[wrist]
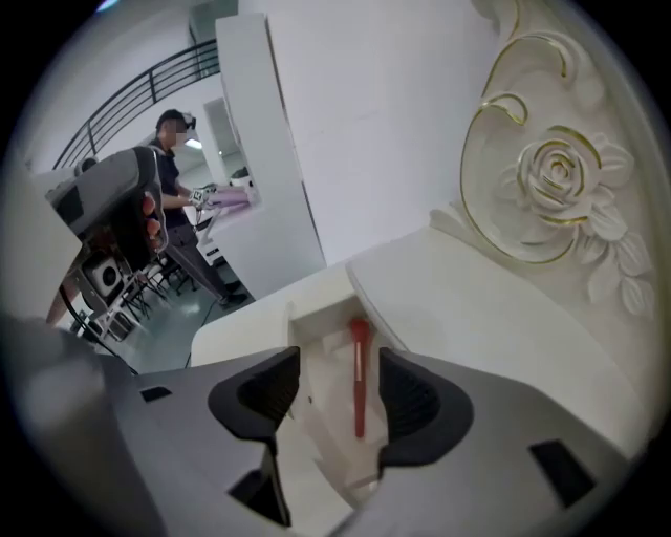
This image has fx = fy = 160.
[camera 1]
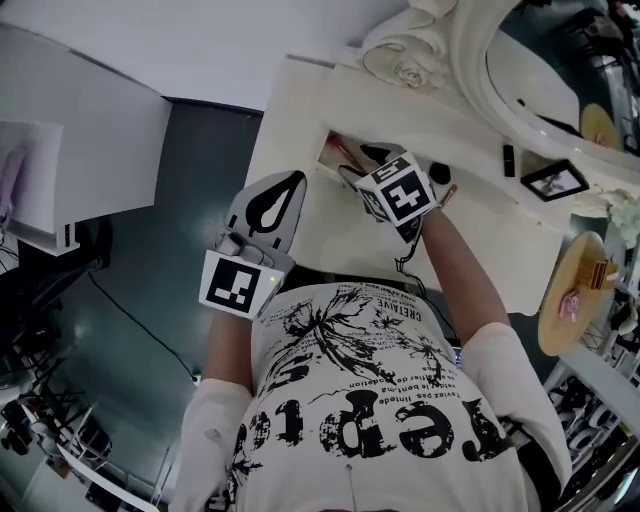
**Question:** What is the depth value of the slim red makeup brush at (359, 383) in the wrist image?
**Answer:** Looks like 13.6 cm.

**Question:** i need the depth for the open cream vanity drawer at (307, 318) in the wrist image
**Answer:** I'd say 15.8 cm.

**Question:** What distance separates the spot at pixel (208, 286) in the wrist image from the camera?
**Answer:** The spot at pixel (208, 286) in the wrist image sits about 121.9 cm away.

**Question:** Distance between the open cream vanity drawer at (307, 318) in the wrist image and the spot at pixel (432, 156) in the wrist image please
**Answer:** Approximately 27.7 cm.

